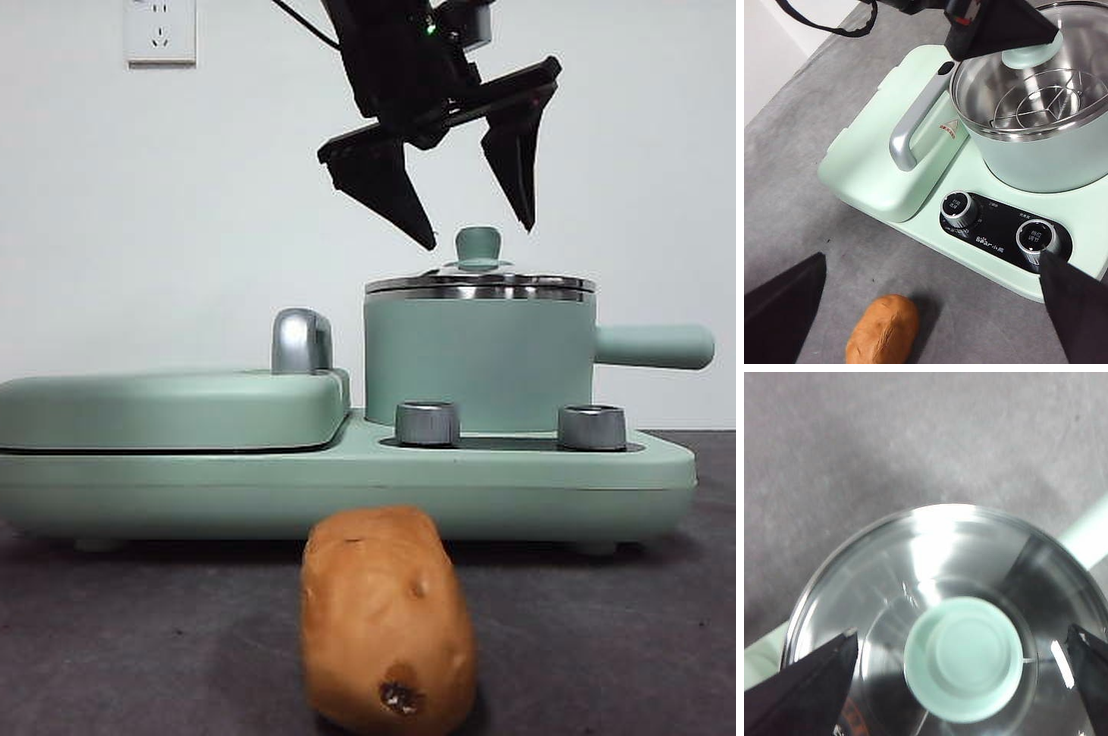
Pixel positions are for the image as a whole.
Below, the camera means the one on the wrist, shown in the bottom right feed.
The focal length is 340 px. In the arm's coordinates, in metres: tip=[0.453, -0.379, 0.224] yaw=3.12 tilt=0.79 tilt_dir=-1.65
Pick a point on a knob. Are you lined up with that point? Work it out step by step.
Knob: at (965, 659)
Spot straight below the gripper: (965, 636)
Gap right in the picture ≈ 0.000 m
Gap up in the picture ≈ -0.008 m
Picture right, in the arm's axes = (cos(yaw), sin(yaw)) = (cos(3.12), sin(3.12)) = (-1.000, 0.022)
Picture up, in the arm's axes = (-sin(yaw), cos(yaw)) = (-0.022, -1.000)
Move = gap right × picture right + gap up × picture up = 0.000 × (-1.000, 0.022) + (-0.008) × (-0.022, -1.000) = (0.000, 0.008) m
New position = tip + move = (0.453, -0.379) + (0.000, 0.008) = (0.453, -0.371) m
Distance to move = √(0.000² + 0.008²) = 0.008 m
Lined up (within 0.02 m)? 0.008 < 0.02, so yes
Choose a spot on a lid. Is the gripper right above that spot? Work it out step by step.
Lid: at (936, 555)
Spot straight below the gripper: (965, 636)
Gap right in the picture ≈ -0.013 m
Gap up in the picture ≈ 0.057 m
Picture right, in the arm's axes = (cos(yaw), sin(yaw)) = (cos(3.12), sin(3.12)) = (-1.000, 0.022)
Picture up, in the arm's axes = (-sin(yaw), cos(yaw)) = (-0.022, -1.000)
Move = gap right × picture right + gap up × picture up = -0.013 × (-1.000, 0.022) + 0.057 × (-0.022, -1.000) = (0.012, -0.057) m
New position = tip + move = (0.453, -0.379) + (0.012, -0.057) = (0.465, -0.436) m
Distance to move = √(0.012² + (-0.057)²) = 0.058 m
Lined up (within 0.02 m)? 0.058 ≥ 0.02, so no
